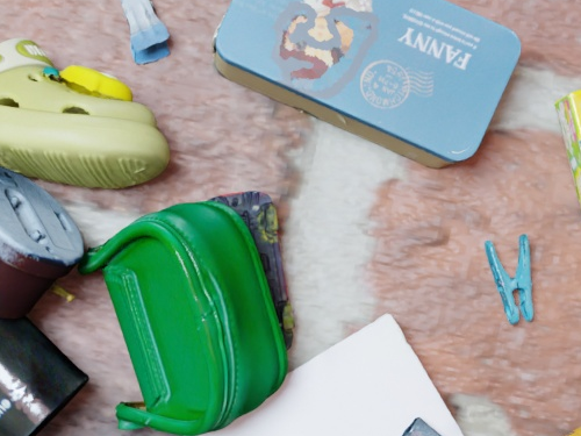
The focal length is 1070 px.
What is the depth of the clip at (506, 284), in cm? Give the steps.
Edges: (519, 236), (533, 319)
True span: about 5.2 cm
Span in pixels = sqrt((533 - 519)^2 + (319 - 236)^2) = 84 px
Distance = focal length * true span / span in pixels = 1070 * 5.2 / 84 = 66.2 cm
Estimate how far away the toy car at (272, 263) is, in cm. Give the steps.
Edges: (212, 197), (289, 348)
True span: about 10.5 cm
Span in pixels = sqrt((289 - 212)^2 + (348 - 197)^2) = 169 px
Distance = focal length * true span / span in pixels = 1070 * 10.5 / 169 = 66.5 cm
